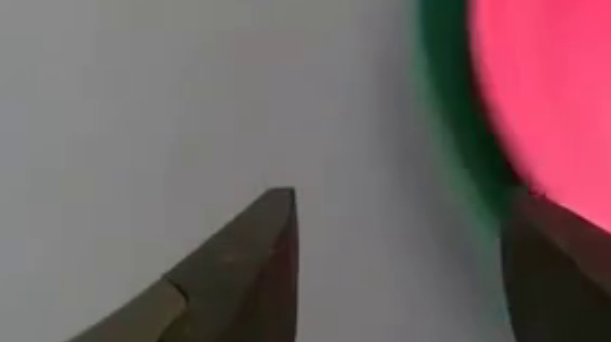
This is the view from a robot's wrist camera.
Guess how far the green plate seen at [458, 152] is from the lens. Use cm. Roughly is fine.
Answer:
approximately 19 cm
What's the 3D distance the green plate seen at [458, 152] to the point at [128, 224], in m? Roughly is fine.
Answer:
approximately 0.11 m
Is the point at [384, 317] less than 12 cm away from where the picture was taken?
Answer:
nope
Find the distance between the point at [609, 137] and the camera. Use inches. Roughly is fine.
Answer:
approximately 8 in
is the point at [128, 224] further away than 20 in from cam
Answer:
nope
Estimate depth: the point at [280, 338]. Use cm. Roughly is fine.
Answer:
approximately 9 cm
